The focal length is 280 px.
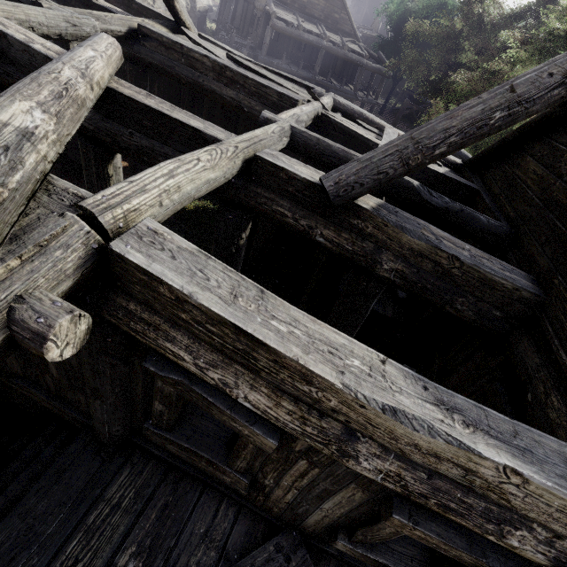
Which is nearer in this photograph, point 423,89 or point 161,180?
point 161,180

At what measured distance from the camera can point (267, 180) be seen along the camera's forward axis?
12.6 ft

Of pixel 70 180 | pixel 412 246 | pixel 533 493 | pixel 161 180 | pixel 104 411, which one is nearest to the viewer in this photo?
pixel 533 493

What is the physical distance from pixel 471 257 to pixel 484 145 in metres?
13.4

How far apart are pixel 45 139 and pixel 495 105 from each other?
13.5 feet

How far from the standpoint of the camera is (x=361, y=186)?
3.35 m

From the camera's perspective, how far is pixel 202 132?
3.68 metres

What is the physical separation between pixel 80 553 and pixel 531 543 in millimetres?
4037

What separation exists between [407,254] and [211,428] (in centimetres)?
325

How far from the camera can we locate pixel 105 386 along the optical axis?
2.78 metres

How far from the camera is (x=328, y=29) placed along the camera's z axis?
23.6m

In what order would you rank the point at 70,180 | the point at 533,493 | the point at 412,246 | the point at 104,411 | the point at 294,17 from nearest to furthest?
the point at 533,493 < the point at 104,411 < the point at 412,246 < the point at 70,180 < the point at 294,17

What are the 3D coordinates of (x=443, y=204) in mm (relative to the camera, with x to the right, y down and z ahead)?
(2739, -1358, 4855)

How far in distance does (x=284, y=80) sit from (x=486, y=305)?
8.33 m

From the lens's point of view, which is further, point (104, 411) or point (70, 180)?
point (70, 180)

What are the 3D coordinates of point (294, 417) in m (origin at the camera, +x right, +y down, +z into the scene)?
(0.08, 0.97, 2.04)

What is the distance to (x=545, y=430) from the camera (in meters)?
2.80

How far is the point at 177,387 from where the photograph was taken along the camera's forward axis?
8.23 feet

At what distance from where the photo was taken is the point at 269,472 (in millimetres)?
2998

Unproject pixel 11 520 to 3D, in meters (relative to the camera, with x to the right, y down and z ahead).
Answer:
(-2.82, 2.45, 2.93)

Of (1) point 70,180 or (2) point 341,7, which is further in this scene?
(2) point 341,7

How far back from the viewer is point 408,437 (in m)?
1.83

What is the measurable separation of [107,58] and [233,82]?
4006mm
